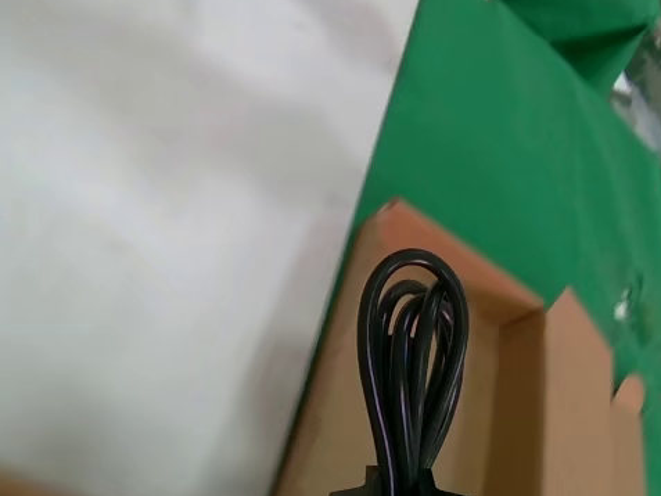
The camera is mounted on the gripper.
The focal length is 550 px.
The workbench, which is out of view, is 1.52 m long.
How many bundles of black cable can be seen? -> There is one bundle of black cable.
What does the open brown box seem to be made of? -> It seems to be made of cardboard.
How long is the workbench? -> The workbench is 1.52 m long.
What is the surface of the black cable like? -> Smooth and slightly shiny
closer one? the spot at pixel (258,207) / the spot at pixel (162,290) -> the spot at pixel (162,290)
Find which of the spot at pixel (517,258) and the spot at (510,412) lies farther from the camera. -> the spot at pixel (517,258)
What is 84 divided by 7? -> 84 divided by 7 is 12.
